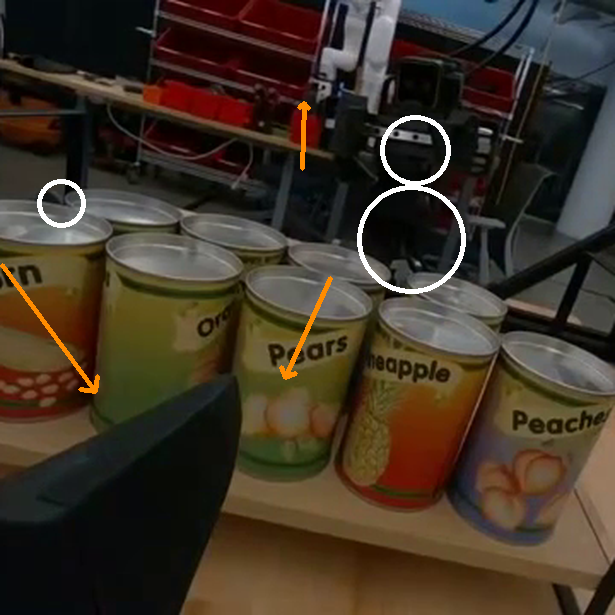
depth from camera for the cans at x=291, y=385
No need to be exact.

27 centimeters

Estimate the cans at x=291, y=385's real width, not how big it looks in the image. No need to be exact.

6 centimeters

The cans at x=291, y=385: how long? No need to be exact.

11 centimeters

